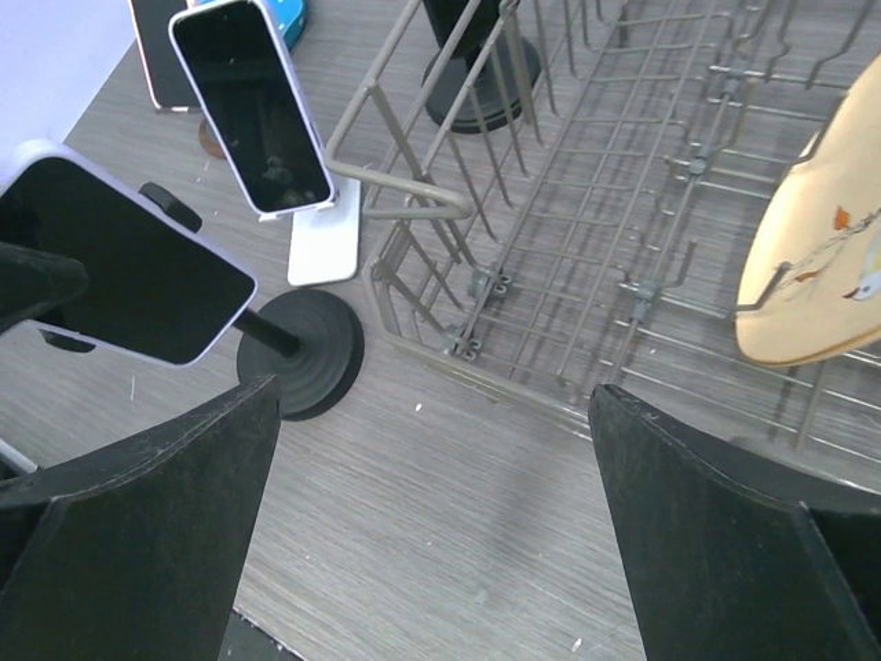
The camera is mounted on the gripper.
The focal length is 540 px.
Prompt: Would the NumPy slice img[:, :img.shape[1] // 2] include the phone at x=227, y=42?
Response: Yes.

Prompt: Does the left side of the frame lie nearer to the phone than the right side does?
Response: Yes.

